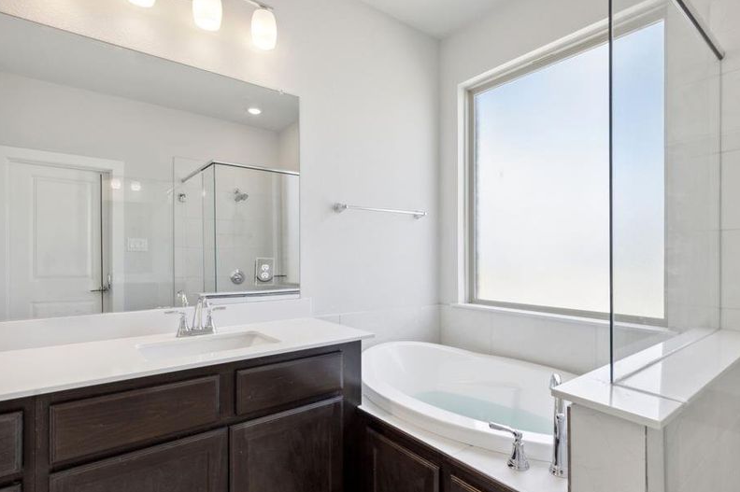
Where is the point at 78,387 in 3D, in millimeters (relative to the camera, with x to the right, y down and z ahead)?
(-789, 387, 1108)

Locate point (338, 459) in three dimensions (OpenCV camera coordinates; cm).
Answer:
(-12, 86, 158)

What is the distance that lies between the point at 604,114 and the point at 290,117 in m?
1.63

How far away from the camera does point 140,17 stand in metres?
1.71

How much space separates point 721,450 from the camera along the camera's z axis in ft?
3.75

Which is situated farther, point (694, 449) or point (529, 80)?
point (529, 80)

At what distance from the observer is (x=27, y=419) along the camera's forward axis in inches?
41.4

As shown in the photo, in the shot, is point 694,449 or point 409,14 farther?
point 409,14

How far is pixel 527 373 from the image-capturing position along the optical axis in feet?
6.75

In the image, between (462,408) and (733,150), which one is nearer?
(733,150)

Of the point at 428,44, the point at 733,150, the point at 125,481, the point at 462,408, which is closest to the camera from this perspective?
the point at 125,481

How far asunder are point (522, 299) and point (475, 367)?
51 centimetres

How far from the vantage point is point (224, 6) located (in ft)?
6.25

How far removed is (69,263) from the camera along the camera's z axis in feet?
5.05

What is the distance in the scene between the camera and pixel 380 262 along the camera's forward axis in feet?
8.09

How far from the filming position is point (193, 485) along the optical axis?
4.20 ft

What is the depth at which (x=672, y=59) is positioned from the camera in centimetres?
113

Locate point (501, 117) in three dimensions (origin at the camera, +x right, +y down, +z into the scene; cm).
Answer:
(86, -84, 255)

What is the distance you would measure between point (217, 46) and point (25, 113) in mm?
805

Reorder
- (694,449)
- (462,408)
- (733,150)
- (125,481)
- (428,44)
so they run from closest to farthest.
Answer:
(694,449) < (125,481) < (733,150) < (462,408) < (428,44)

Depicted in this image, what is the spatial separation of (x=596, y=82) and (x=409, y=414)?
6.27 feet

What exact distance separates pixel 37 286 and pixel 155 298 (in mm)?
384

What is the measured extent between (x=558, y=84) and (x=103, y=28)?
2.23m
